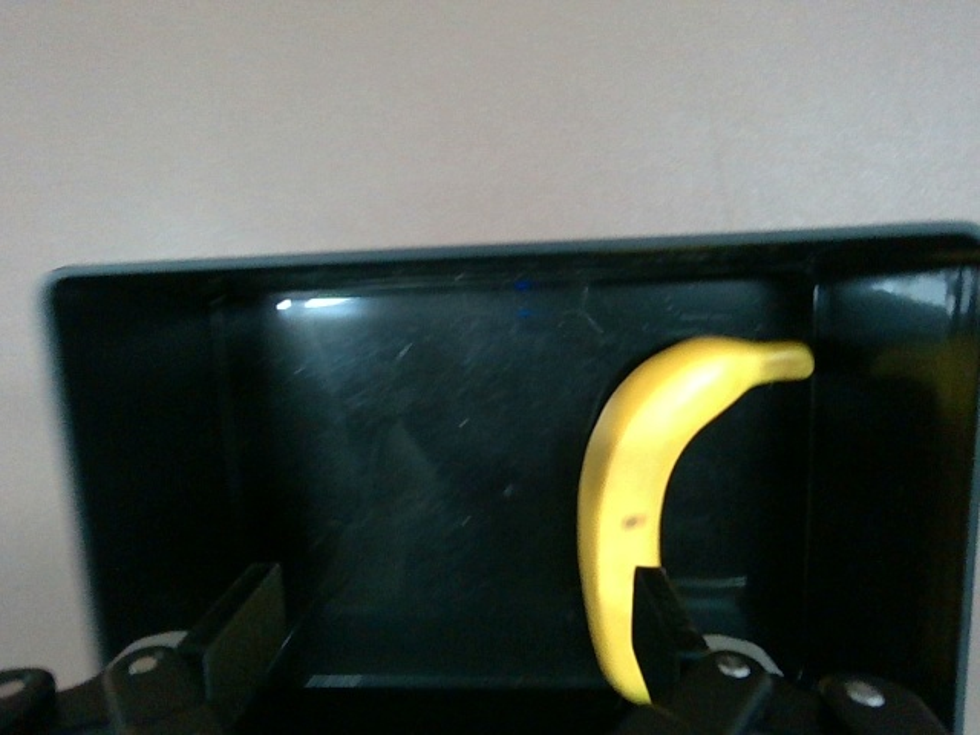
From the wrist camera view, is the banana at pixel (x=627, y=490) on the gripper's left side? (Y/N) N
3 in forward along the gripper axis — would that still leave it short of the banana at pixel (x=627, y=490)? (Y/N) Y
